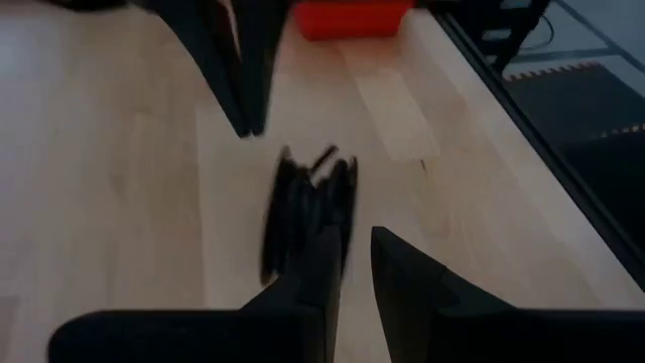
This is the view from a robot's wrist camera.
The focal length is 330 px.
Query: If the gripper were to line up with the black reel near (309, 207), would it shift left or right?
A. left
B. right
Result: A. left
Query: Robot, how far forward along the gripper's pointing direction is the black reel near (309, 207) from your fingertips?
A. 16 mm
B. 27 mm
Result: B. 27 mm
